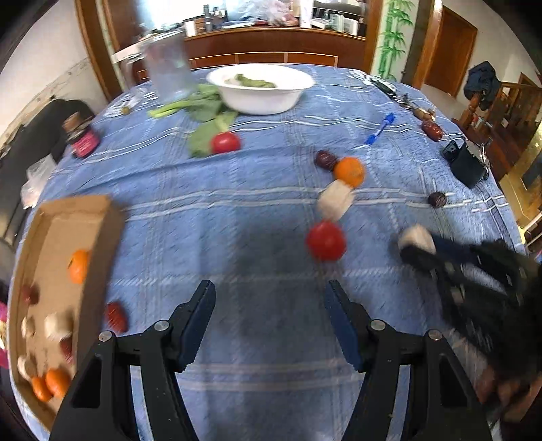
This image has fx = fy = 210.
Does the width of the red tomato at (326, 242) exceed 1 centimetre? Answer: Yes
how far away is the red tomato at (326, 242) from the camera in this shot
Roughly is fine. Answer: Maybe 15 centimetres.
